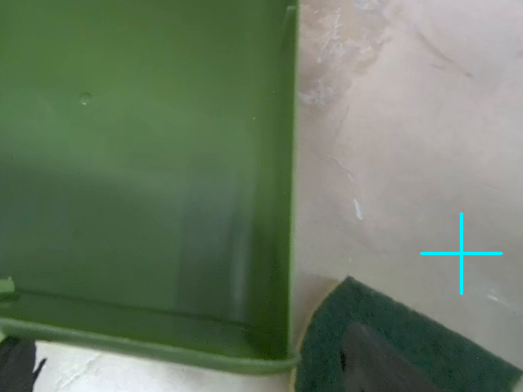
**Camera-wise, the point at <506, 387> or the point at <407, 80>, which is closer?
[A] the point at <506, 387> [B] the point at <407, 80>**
A

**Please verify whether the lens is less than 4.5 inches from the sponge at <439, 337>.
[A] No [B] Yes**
A

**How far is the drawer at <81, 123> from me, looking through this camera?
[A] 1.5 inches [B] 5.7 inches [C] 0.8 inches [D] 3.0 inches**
B

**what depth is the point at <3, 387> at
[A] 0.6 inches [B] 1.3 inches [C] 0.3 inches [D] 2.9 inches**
D

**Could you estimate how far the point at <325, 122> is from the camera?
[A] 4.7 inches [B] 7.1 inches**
B

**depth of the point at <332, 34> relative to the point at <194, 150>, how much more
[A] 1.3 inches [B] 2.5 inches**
A

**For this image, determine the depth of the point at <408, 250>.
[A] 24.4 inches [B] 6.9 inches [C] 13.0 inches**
B

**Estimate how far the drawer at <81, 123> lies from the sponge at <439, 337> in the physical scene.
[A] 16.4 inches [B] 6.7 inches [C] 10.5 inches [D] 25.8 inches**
B

